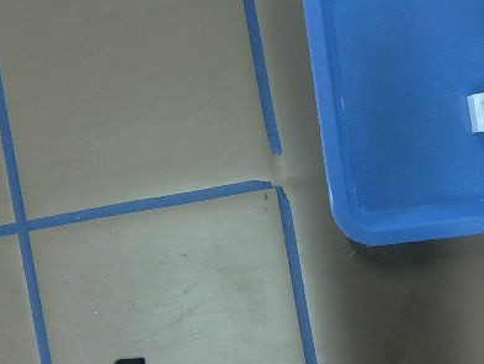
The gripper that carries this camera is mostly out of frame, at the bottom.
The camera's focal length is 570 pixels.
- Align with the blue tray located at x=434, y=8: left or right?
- right
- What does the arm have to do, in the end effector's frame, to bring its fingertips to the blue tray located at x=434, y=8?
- 0.122 m right, 0.152 m up and 0.356 m forward
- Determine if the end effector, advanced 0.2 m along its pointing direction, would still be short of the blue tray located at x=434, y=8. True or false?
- true
